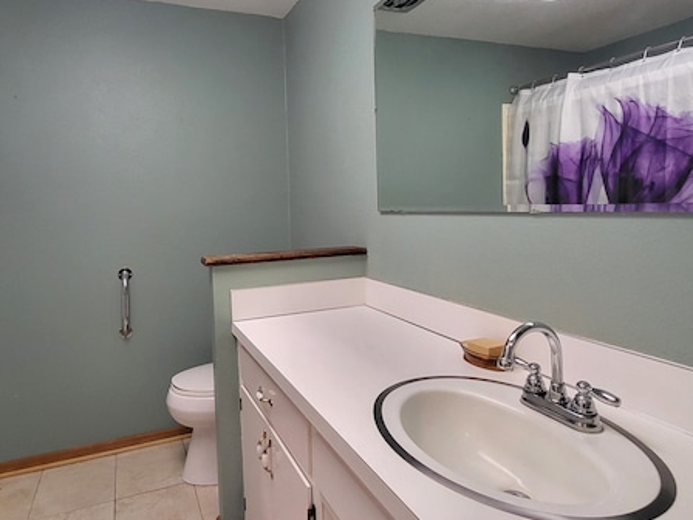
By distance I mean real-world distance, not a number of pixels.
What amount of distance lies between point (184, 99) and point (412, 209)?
54.5 inches

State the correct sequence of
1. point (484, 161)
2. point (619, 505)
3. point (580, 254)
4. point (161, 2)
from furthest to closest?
point (161, 2)
point (484, 161)
point (580, 254)
point (619, 505)

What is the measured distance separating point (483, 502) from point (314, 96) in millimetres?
1781

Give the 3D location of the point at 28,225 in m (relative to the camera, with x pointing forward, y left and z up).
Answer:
(1.74, 1.52, 0.17)

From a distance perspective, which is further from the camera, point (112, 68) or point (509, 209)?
point (112, 68)

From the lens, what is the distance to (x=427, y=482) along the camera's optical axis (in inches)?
25.6

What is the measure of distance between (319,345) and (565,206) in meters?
0.72

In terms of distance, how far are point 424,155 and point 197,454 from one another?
164 cm

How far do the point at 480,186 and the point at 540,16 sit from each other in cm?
43

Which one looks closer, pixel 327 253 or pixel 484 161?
pixel 484 161

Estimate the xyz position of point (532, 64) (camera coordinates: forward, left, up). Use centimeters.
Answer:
(104, -45, 49)

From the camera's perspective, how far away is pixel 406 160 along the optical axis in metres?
1.44

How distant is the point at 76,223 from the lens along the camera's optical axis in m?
1.84

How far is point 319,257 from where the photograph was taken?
158 centimetres

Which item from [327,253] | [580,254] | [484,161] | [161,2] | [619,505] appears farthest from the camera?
[161,2]

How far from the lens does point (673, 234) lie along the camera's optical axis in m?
0.82

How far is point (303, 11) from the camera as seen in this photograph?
1.98 meters

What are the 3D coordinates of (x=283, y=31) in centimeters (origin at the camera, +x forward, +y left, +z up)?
(221, 37, 131)

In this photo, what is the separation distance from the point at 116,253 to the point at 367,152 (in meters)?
1.35

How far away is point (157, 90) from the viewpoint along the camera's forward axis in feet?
6.32

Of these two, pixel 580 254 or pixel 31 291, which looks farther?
pixel 31 291

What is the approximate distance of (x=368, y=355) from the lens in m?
1.15

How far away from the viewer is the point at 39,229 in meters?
1.77
